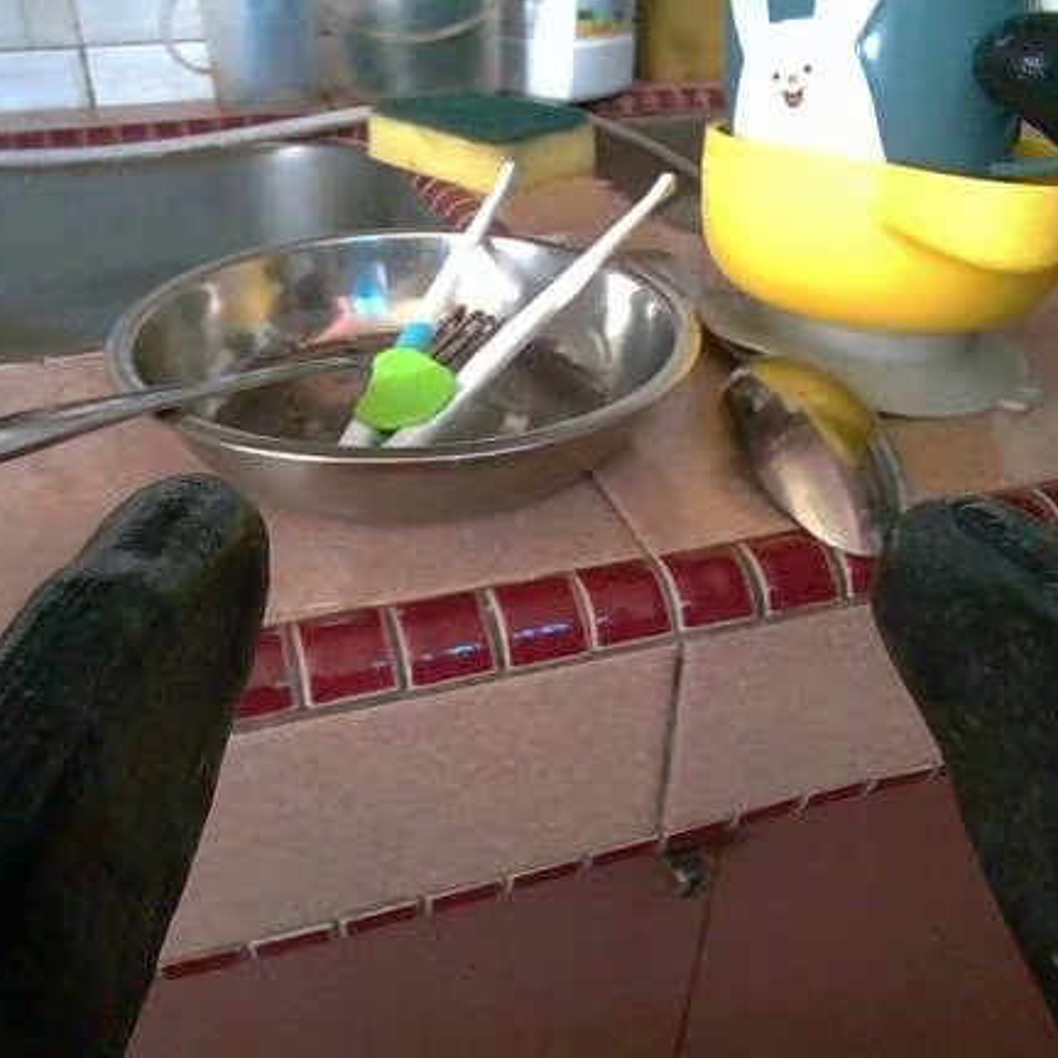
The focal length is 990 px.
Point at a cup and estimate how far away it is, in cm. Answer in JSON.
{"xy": [258, 23], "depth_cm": 58.1}
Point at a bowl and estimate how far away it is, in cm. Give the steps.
Position in the image: (833, 238)
Edges: (883, 329), (903, 166)
Apparent span = √((903 - 883)² + (329 - 166)²) = 164 px
Physical span ≈ 4.1 cm
Depth = focal length · physical span / apparent span = 990 · 4.1 / 164 = 24.7 cm
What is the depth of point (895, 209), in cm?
23.4
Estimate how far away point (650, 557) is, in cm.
21.6
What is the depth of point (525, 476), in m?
0.215
